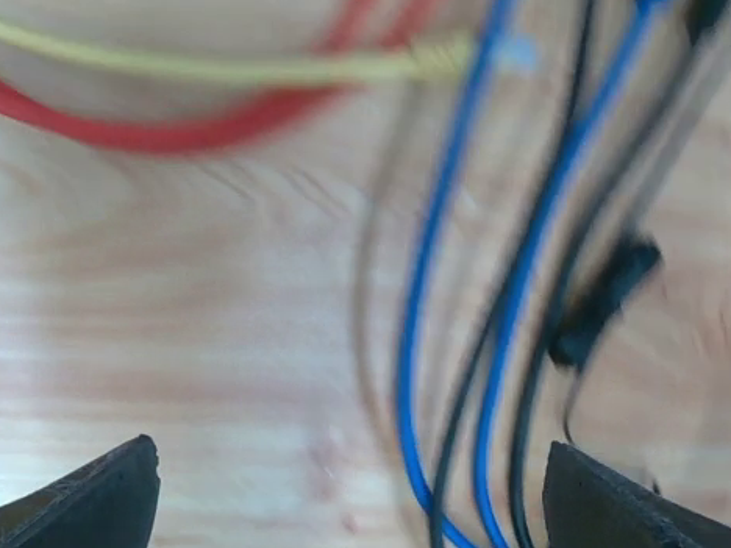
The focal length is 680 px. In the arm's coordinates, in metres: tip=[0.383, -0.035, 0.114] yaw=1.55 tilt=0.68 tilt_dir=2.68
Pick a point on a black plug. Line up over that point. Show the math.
Black plug: pixel (633, 261)
Where the gripper would land: (252, 347)
Offset right in the image ≈ 0.163 m
Offset up in the image ≈ 0.027 m
Image right, in the arm's axes = (cos(yaw), sin(yaw)) = (cos(1.55), sin(1.55)) = (0.021, 1.000)
Image up, in the arm's axes = (-sin(yaw), cos(yaw)) = (-1.000, 0.021)
Move = offset right * image right + offset up * image up = 0.163 * (0.021, 1.000) + 0.027 * (-1.000, 0.021) = (-0.024, 0.164) m
New position = tip + move = (0.383, -0.035) + (-0.024, 0.164) = (0.359, 0.129) m
Length of the move = sqrt((-0.024)^2 + 0.164^2) = 0.166 m
Lined up already (within 0.02 m)? 0.166 >= 0.02, so no
